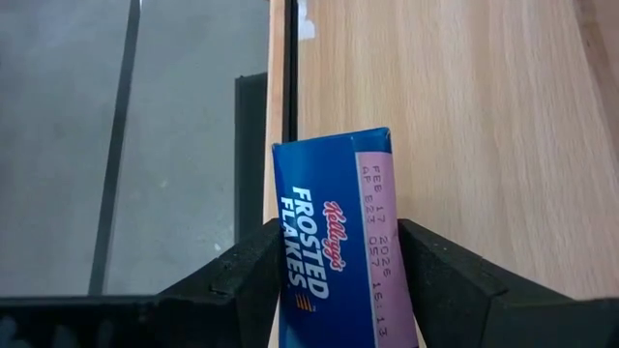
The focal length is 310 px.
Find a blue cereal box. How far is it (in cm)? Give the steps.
Position in the image: (344, 308)
Opposite edges: (283, 241), (397, 237)
Apparent span = sqrt((397 - 283)**2 + (241 - 237)**2) = 114 px
Actual span ~ 3.2 cm
Distance from the camera = focal length * actual span / apparent span = 310 * 3.2 / 114 = 8.7 cm
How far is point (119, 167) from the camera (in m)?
1.40
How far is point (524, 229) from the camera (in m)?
0.19
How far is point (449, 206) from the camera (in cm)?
19.9
